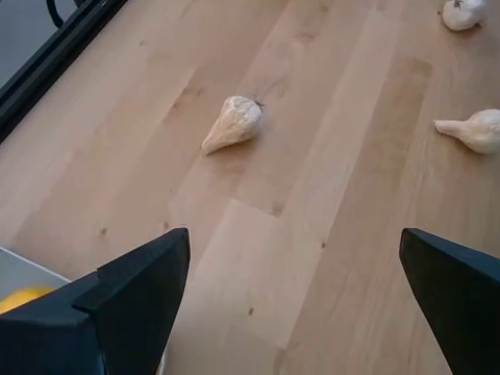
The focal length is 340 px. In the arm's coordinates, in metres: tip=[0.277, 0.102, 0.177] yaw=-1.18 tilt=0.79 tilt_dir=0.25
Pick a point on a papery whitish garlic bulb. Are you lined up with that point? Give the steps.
Papery whitish garlic bulb: at (463, 15)
Going straight down, the gripper lands at: (249, 308)
Error right in the image ≈ 0.249 m
Error up in the image ≈ 0.332 m
Image right, in the arm's axes = (cos(yaw), sin(yaw)) = (cos(-1.18), sin(-1.18)) = (0.381, -0.925)
Image up, in the arm's axes = (-sin(yaw), cos(yaw)) = (0.925, 0.381)
Move = error right * image right + error up * image up = 0.249 * (0.381, -0.925) + 0.332 * (0.925, 0.381) = (0.402, -0.104) m
New position = tip + move = (0.277, 0.102) + (0.402, -0.104) = (0.679, -0.002) m
Length of the move = sqrt(0.402^2 + (-0.104)^2) = 0.415 m
Lined up (within 0.02 m)? 0.415 >= 0.02, so no
